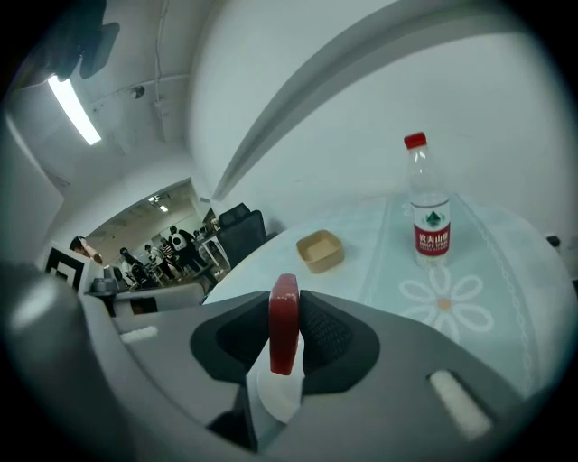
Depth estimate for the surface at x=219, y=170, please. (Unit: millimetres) 1559
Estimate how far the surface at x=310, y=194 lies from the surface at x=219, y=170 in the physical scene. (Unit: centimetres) 127.7
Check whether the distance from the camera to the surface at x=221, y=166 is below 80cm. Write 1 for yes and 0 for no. 0
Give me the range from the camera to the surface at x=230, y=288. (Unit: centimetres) 45.3
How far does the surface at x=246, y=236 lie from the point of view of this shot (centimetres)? 129.3
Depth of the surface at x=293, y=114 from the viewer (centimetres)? 72.2
